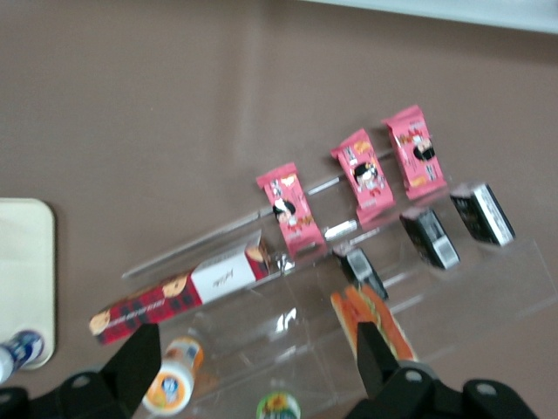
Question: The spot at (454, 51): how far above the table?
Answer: 0.0 in

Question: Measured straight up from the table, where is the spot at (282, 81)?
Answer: 0.0 in

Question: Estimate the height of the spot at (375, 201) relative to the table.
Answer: 2.6 in

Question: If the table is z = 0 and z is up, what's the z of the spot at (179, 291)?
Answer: 4.4 in

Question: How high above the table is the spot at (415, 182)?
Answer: 2.5 in

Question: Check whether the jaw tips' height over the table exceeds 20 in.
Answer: No

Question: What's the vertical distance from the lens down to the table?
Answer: 21.1 in

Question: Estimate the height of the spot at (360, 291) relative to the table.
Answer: 6.6 in

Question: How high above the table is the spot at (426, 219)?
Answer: 5.8 in

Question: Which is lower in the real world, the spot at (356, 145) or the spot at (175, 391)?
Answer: The spot at (356, 145)

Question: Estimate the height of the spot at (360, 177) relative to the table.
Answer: 2.7 in

